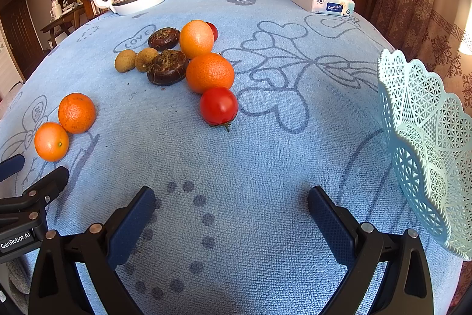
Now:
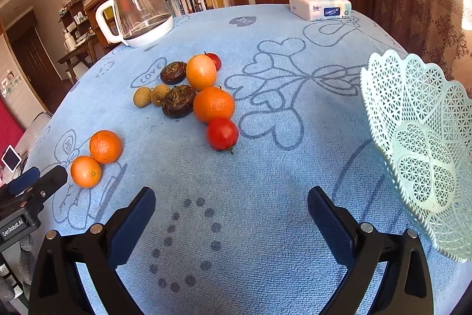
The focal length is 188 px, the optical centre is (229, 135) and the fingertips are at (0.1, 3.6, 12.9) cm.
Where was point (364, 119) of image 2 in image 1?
[368, 112]
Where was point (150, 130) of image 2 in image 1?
[130, 97]
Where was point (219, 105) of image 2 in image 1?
[219, 72]
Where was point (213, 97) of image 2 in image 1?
[212, 62]
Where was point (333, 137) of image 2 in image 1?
[338, 125]
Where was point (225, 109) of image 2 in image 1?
[225, 78]
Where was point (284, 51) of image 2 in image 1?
[286, 34]
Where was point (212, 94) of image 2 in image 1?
[211, 60]
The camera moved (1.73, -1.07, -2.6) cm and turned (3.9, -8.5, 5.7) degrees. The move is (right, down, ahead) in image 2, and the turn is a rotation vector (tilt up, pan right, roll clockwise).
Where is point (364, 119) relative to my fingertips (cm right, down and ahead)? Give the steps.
Same point in image 1: (368, 112)
Lens distortion: too large to triangulate
Depth ≈ 15.1 cm
Right of the camera ≈ 13.4 cm
Down from the camera ≈ -1.6 cm
Offset = (right, down, depth) - fingertips = (13.4, -1.6, 15.1) - (0.1, 3.6, 12.9) = (13.3, -5.2, 2.2) cm
Between the fingers? no
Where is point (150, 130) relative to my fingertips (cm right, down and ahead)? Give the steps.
Same point in image 1: (130, 97)
Lens distortion: too large to triangulate
Depth ≈ 20.1 cm
Right of the camera ≈ -9.1 cm
Down from the camera ≈ -0.6 cm
Offset = (right, down, depth) - fingertips = (-9.1, -0.6, 20.1) - (0.1, 3.6, 12.9) = (-9.2, -4.2, 7.2) cm
Between the fingers? no
